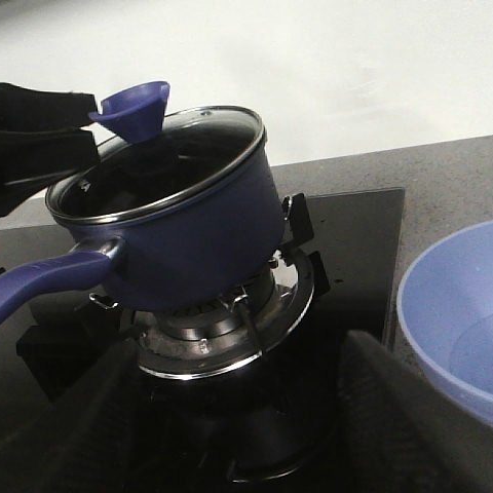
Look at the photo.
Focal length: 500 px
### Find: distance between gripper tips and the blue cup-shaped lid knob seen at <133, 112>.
11.0 inches away.

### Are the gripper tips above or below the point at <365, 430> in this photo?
In the photo, the gripper tips are above the point at <365, 430>.

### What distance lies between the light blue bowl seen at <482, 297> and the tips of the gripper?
Looks like 9.8 inches.

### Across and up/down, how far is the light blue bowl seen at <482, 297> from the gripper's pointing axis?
Go 6.0 inches right and 3.0 inches down.

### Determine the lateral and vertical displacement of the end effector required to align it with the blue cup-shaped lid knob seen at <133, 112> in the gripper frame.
Shift 2.9 inches left and 1.1 inches up.

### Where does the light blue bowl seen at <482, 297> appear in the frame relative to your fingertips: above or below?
In the frame, the light blue bowl seen at <482, 297> is above the fingertips.

